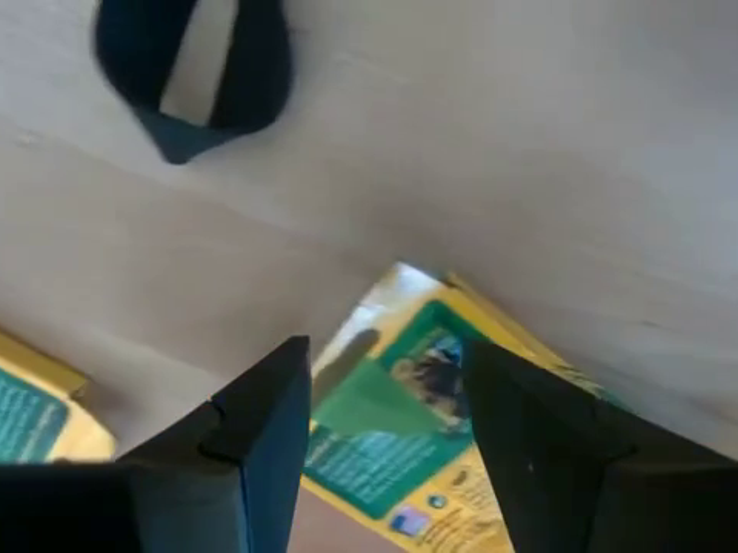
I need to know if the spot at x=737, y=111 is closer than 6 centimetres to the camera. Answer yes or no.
no

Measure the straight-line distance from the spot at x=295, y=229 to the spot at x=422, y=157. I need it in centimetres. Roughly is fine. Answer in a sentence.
A straight line from the spot at x=295, y=229 to the spot at x=422, y=157 would be 4 centimetres long.

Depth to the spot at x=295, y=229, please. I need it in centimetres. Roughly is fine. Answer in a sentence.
The distance from the camera to the spot at x=295, y=229 is 13 centimetres.

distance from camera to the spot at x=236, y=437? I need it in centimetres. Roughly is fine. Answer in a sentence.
The camera sees the spot at x=236, y=437 at a depth of 6 centimetres.

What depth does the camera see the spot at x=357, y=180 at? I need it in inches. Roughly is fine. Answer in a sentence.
The camera sees the spot at x=357, y=180 at a depth of 5 inches.

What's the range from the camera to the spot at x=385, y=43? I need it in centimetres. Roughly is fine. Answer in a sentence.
The distance from the camera to the spot at x=385, y=43 is 11 centimetres.

